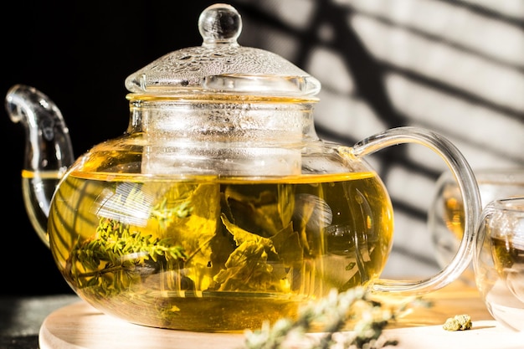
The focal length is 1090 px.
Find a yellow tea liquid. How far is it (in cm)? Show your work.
Location: (217, 245)
Endpoints: (51, 248), (390, 238)
Span in pixels = √((390 − 51)² + (248 − 238)²) = 339 px
Actual span ≈ 13.4 cm
Depth = focal length × actual span / span in pixels = 1090 × 13.4 / 339 = 43.1 cm
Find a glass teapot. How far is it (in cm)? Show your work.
Location: (220, 192)
Endpoints: (23, 178), (478, 215)
Span in pixels = √((478 − 23)² + (215 − 178)²) = 457 px
Actual span ≈ 18.5 cm
Depth = focal length × actual span / span in pixels = 1090 × 18.5 / 457 = 44.1 cm
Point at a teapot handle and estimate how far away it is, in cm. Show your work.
Location: (465, 192)
Endpoints: (420, 128), (445, 284)
Span in pixels = √((445 − 420)² + (284 − 128)²) = 158 px
Actual span ≈ 6.6 cm
Depth = focal length × actual span / span in pixels = 1090 × 6.6 / 158 = 45.5 cm
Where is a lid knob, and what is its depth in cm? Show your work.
Location: (219, 24)
Endpoints: (200, 33), (239, 15)
Span in pixels = √((239 − 200)² + (33 − 15)²) = 43 px
Actual span ≈ 1.9 cm
Depth = focal length × actual span / span in pixels = 1090 × 1.9 / 43 = 48.2 cm
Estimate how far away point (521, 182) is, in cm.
60.4
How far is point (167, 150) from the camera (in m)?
0.446
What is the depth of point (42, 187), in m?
0.517
